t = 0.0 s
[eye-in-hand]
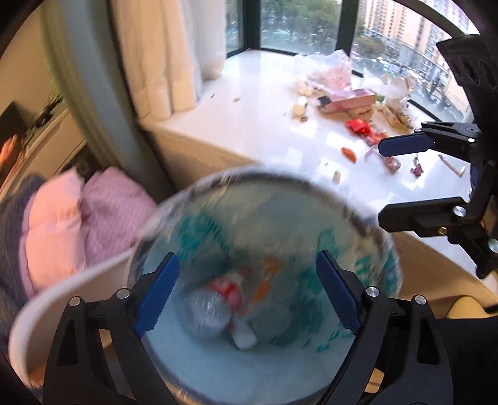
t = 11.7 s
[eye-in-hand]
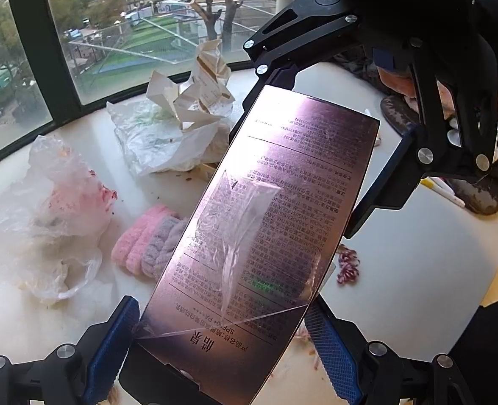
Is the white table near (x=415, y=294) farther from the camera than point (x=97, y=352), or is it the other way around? The white table near (x=415, y=294) is farther.
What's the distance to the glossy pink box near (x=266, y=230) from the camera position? 9.4 centimetres.
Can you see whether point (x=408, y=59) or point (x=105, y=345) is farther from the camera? Point (x=408, y=59), I'd say.
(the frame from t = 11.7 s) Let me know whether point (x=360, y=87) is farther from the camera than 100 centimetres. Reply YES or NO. NO
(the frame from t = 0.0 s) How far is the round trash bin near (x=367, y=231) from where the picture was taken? The camera is 16.5 centimetres from the round trash bin near (x=367, y=231).
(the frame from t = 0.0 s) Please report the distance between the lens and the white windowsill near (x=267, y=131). I'd estimate 39.9 centimetres.
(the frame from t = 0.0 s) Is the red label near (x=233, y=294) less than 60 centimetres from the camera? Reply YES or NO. YES
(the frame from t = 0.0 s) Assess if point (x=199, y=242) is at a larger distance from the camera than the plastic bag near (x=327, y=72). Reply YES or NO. NO
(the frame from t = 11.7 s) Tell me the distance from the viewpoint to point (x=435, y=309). Point (x=435, y=309) sits about 28.8 centimetres away.
